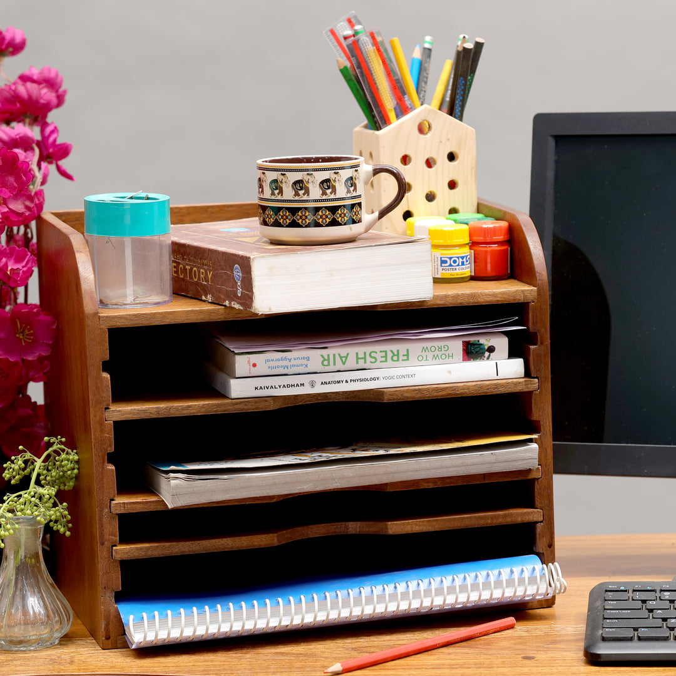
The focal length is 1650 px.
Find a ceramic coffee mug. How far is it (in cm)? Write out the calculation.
Location: (318, 198)
Opposite edges: (259, 203), (405, 190)
Size in the image = √((405 - 259)² + (203 - 190)²) = 147 px
Physical size ≈ 10.1 cm
Depth = focal length · physical size / size in the image = 1650 · 10.1 / 147 = 113.4 cm
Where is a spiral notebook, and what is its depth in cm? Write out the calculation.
Location: (339, 602)
Opposite edges: (126, 626), (559, 575)
Size in the image = √((559 - 126)² + (626 - 575)²) = 436 px
Physical size ≈ 30.2 cm
Depth = focal length · physical size / size in the image = 1650 · 30.2 / 436 = 114.3 cm
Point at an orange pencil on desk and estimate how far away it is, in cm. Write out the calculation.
Location: (421, 645)
Opposite edges: (323, 671), (516, 621)
Size in the image = √((516 - 323)² + (671 - 621)²) = 199 px
Physical size ≈ 13.5 cm
Depth = focal length · physical size / size in the image = 1650 · 13.5 / 199 = 111.9 cm
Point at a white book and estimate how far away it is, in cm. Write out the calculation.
Location: (332, 469)
Opposite edges: (148, 482), (537, 453)
Size in the image = √((537 - 148)² + (482 - 453)²) = 390 px
Physical size ≈ 26.9 cm
Depth = focal length · physical size / size in the image = 1650 · 26.9 / 390 = 113.8 cm
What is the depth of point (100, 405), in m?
1.108
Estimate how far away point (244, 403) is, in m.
1.126
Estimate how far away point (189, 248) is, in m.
1.160
